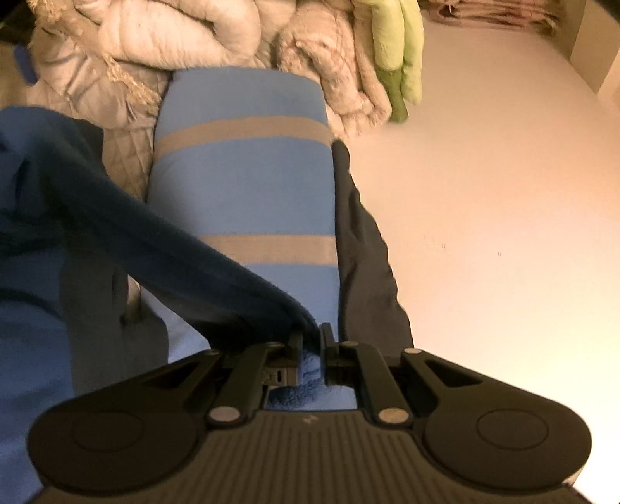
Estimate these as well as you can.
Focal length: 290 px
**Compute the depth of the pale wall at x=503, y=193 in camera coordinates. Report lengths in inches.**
27.7 inches.

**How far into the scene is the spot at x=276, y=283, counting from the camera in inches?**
16.5 inches.

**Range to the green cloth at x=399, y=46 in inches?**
19.8 inches.

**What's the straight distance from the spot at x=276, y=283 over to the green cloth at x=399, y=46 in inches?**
23.4 inches.

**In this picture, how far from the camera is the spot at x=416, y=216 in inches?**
30.0 inches.

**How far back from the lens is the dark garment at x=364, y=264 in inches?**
18.5 inches.

